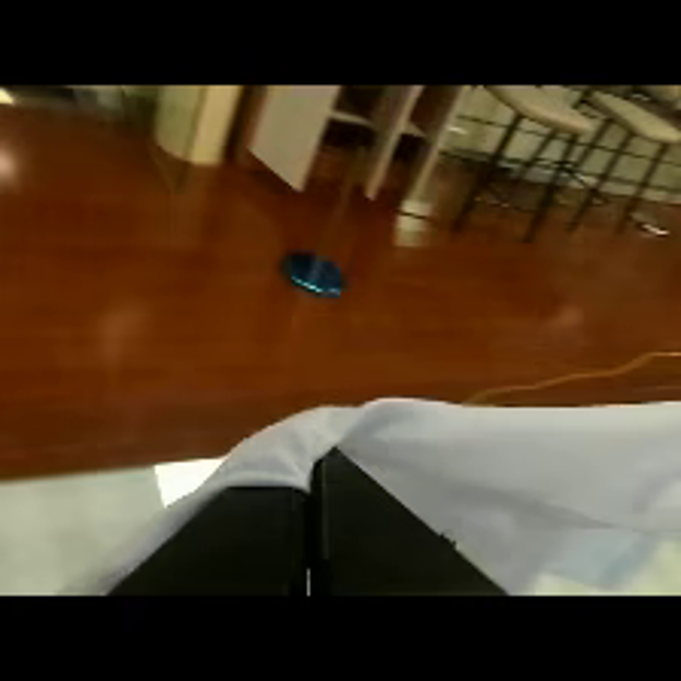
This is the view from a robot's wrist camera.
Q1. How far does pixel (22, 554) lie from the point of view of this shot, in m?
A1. Approximately 0.668 metres.

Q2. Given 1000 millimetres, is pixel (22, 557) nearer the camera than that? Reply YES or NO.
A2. YES.

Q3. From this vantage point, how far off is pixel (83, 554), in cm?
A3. Approximately 69.1 centimetres.

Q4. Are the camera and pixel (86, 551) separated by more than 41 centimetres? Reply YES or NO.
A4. YES.

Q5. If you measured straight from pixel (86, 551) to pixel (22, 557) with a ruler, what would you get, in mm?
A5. Approximately 56 millimetres.

